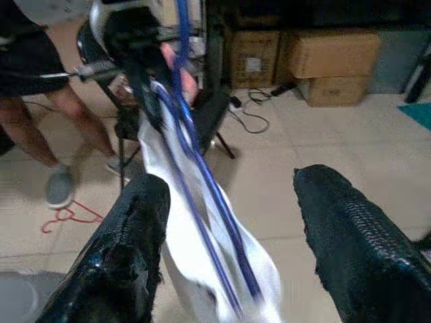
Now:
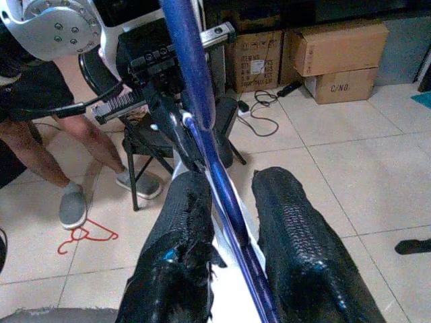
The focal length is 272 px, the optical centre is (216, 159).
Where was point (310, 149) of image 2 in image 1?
[297, 148]
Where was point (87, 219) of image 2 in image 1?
[73, 201]
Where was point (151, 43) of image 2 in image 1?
moved
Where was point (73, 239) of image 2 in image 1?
[57, 219]
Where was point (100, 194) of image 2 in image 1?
[87, 176]
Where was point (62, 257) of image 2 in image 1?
[45, 236]
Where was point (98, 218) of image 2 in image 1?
[84, 200]
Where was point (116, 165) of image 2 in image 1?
[106, 150]
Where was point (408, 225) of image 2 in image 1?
hidden
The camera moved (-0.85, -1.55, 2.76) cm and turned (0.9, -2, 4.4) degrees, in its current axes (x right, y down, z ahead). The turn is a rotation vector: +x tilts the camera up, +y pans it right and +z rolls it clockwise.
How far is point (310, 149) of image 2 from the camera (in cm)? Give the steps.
In image 1: (297, 148)
Lens distortion: small
Without the rotation = (297, 148) rotated by (-0.9, 2, -4.4) degrees = (306, 146)
Disparity in x = 306 - 310 = -4 px, too small to triangulate
Estimated depth ~ 134.2 cm
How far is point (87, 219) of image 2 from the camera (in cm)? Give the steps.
In image 1: (73, 201)
Lens distortion: small
Without the rotation = (73, 201) rotated by (-0.9, 2, -4.4) degrees = (88, 215)
Disparity in y = 215 - 219 = -4 px, too small to triangulate
Estimated depth ~ 117.0 cm
